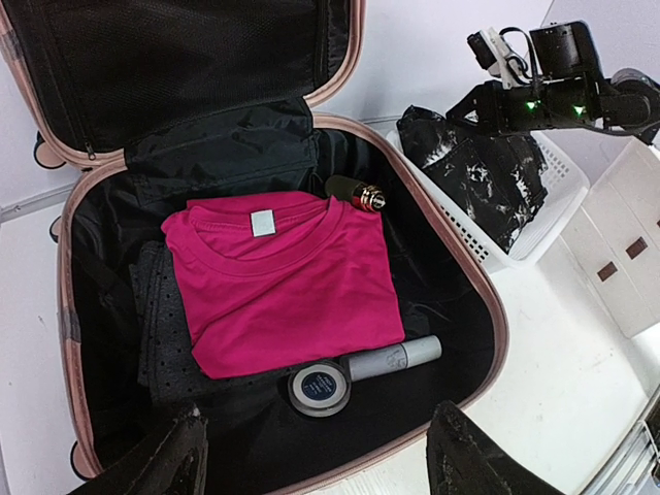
The grey tube @ x=394, y=360, when compared with the shirt @ x=278, y=284 in the photo, sits on the right.
The grey tube @ x=394, y=360 is offset from the round compact @ x=319, y=388, in the camera's directions, by 82 mm right, 17 mm up and 33 mm forward.
From the jaws, the dark gold-capped bottle @ x=356, y=193 is off to the right as seen in the photo.
The way the shirt @ x=278, y=284 must go, vertically in the frame, to land at the grey tube @ x=394, y=360 is down.
